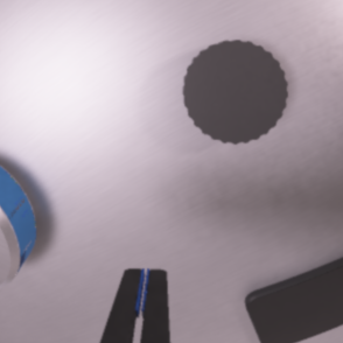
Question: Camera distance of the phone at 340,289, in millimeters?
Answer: about 190 millimeters

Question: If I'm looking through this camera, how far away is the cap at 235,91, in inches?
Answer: about 5.2 inches

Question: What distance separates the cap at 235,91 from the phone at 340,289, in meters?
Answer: about 0.165 meters

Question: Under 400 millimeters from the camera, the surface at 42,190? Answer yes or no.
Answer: yes

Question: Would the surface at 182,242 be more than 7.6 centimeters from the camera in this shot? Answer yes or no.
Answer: yes

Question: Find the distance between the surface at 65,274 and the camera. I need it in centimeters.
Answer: about 20.0 centimeters

